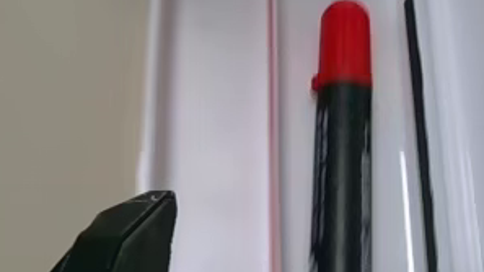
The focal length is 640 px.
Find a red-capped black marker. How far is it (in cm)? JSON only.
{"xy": [341, 217], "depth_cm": 18.0}
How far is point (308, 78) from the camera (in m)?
0.201
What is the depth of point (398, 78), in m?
0.205
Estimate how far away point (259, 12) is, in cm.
20.6
